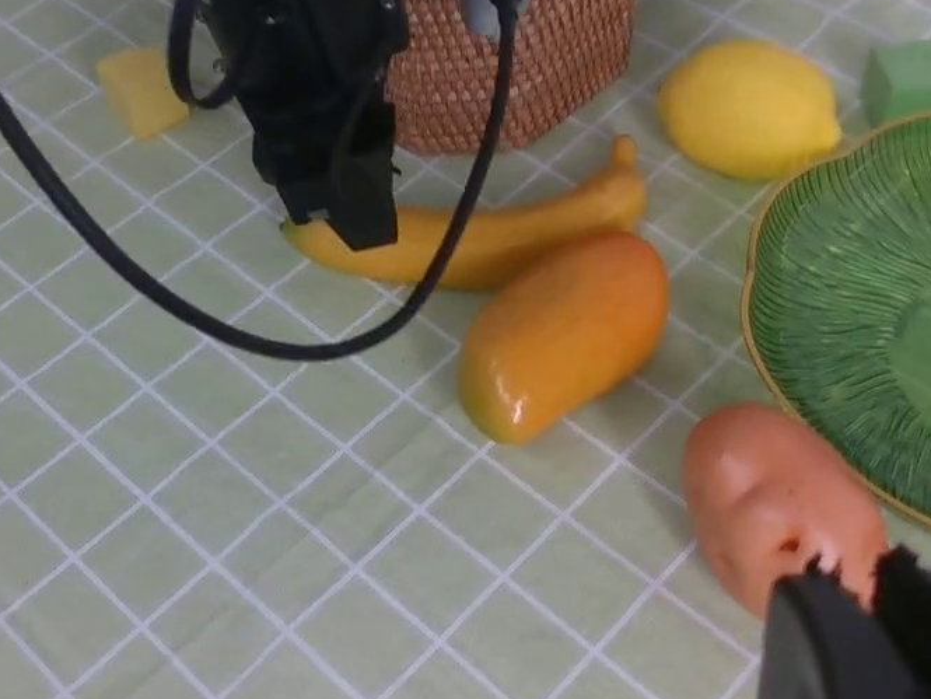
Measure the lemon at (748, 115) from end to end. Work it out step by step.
Physical span ~ 7.0 cm
Endpoints: (734, 41), (761, 178)
Apparent span = sqrt((761 - 734)**2 + (178 - 41)**2) = 140 px
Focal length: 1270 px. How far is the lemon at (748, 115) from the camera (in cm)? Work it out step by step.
Distance = focal length * physical span / apparent span = 1270 * 7.0 / 140 = 63.5 cm
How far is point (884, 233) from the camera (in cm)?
60.8
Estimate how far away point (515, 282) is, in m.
0.57
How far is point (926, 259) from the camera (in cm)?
60.9
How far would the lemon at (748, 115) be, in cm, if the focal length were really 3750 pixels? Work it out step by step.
Distance = focal length * physical span / apparent span = 3750 * 7.0 / 140 = 187.5 cm
